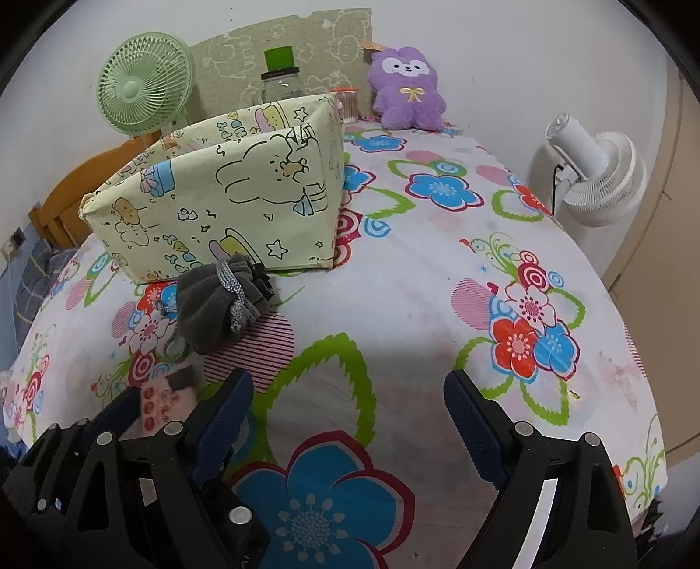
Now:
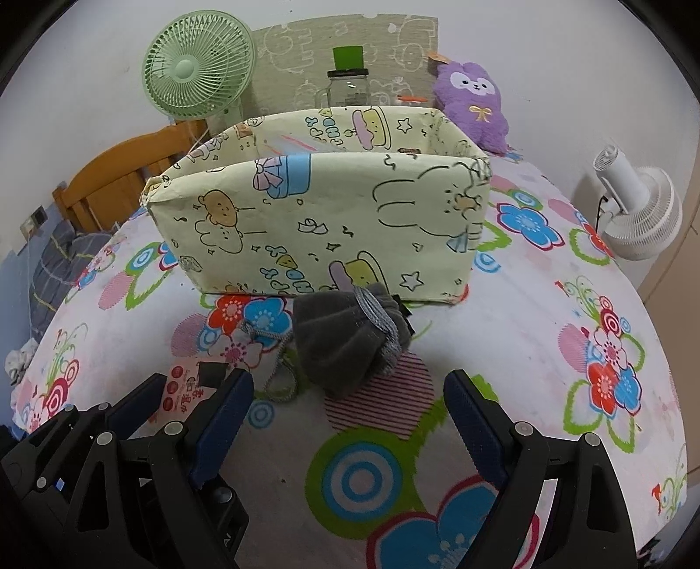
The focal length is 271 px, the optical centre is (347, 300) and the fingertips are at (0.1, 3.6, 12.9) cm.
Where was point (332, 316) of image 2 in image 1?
[197, 285]
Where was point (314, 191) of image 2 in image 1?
[179, 186]
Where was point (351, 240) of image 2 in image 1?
[216, 220]
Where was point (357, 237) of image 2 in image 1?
[219, 217]
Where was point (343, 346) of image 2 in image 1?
[201, 308]
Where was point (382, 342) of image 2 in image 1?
[231, 301]
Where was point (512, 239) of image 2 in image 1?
[417, 204]
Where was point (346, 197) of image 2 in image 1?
[201, 186]
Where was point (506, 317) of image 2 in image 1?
[387, 276]
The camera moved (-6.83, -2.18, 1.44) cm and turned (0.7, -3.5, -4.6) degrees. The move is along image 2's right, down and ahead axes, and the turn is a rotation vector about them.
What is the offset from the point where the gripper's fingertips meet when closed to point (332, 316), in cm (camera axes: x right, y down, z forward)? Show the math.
Same point in image 1: (197, 285)
Lens distortion: too large to triangulate
Estimated depth ≈ 12.7 cm
Right of the camera = (x - centre x) · depth / focal length = (332 - 347) · 12.7 / 271 = -0.7 cm
Down from the camera = (y - centre y) · depth / focal length = (316 - 300) · 12.7 / 271 = 0.7 cm
Offset = (right, down, depth) - fingertips = (-0.7, 0.7, 12.7) - (0.1, 3.6, 12.9) = (-0.8, -2.9, -0.2) cm
Between the fingers? no
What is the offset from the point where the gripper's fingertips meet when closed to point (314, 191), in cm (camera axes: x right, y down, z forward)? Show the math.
Same point in image 1: (179, 186)
Lens distortion: too large to triangulate
Estimated depth ≈ 11.4 cm
Right of the camera ≈ -1.5 cm
Down from the camera ≈ -4.9 cm
Offset = (right, down, depth) - fingertips = (-1.5, -4.9, 11.4) - (0.1, 3.6, 12.9) = (-1.6, -8.5, -1.5) cm
Between the fingers? no
